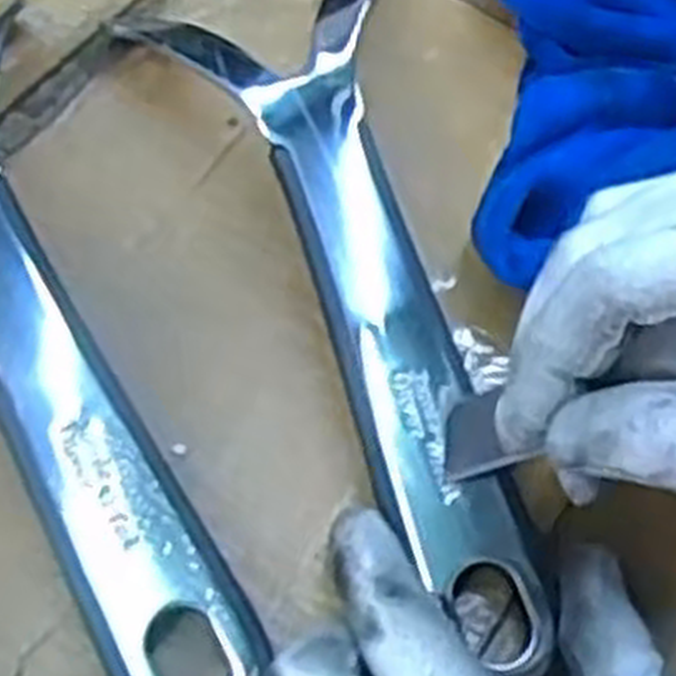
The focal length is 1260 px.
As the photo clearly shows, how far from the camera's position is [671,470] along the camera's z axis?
0.255 m

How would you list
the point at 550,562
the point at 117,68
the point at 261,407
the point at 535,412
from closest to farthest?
the point at 535,412 → the point at 550,562 → the point at 261,407 → the point at 117,68

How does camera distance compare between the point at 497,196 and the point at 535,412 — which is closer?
the point at 535,412

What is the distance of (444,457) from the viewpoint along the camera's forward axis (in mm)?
312

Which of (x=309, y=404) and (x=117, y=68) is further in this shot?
(x=117, y=68)

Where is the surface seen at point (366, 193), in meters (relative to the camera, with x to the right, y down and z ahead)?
(0.007, -0.038, 0.331)

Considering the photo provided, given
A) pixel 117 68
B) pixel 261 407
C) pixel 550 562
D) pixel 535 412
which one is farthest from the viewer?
pixel 117 68

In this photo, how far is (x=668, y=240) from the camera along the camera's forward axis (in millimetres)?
256

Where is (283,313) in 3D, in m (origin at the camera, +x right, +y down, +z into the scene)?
(-0.015, -0.007, 0.353)

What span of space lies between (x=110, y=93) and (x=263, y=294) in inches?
3.17

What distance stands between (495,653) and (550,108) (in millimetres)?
145

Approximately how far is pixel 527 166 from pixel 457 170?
3.8 cm

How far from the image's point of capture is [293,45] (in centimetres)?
38.4

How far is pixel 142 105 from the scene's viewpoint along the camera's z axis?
376 mm

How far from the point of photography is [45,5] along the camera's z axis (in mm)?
390

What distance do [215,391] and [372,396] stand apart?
0.049 metres

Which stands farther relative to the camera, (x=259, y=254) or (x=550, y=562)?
(x=259, y=254)

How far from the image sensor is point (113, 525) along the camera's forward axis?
0.302 m

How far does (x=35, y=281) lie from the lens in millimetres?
320

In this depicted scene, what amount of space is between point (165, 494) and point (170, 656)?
4.0cm

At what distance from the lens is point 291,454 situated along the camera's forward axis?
1.106 feet

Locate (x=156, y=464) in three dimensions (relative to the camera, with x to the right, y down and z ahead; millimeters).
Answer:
(-44, 31, 312)

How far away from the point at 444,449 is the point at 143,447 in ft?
0.242
